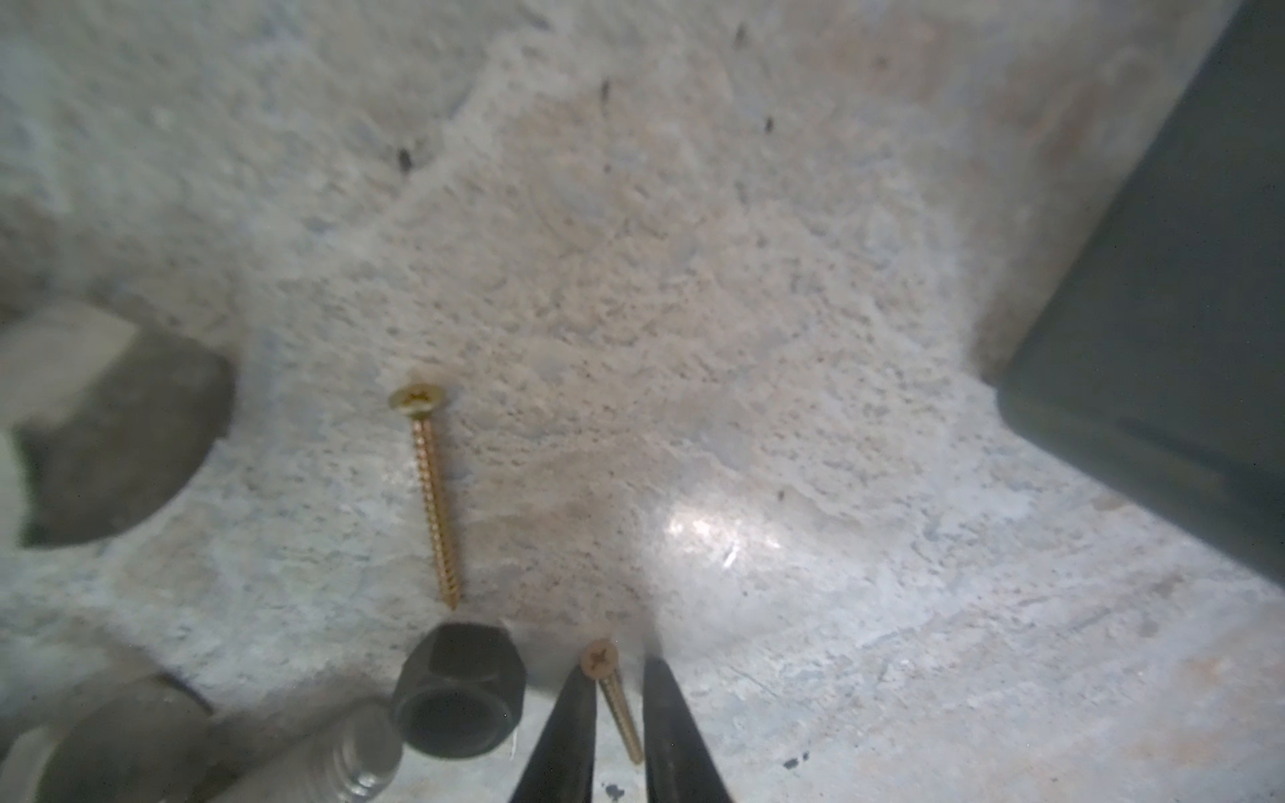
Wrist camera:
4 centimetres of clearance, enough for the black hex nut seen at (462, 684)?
yes

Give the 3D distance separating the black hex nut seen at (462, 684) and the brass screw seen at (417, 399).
4.7 centimetres

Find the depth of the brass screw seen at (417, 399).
6.3 centimetres

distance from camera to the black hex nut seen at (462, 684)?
7.7 centimetres

